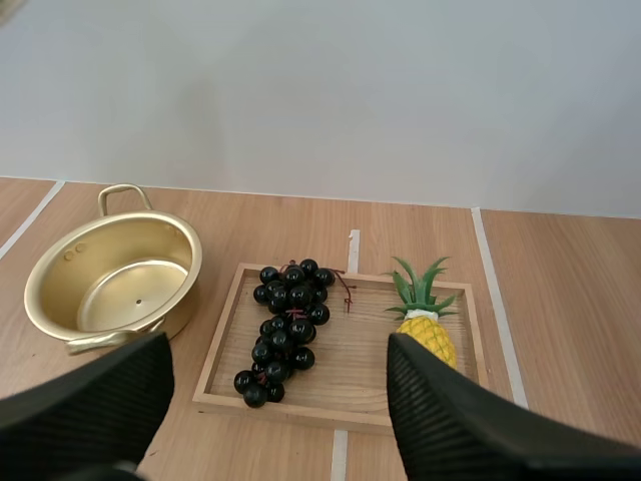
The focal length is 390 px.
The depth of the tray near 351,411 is 0.349 metres.
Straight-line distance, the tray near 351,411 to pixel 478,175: 0.330 metres.
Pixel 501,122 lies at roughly 0.440 metres from the camera.
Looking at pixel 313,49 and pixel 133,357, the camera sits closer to pixel 133,357.
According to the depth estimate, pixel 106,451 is 0.083 metres from the camera.
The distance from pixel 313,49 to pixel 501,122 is 0.225 metres.
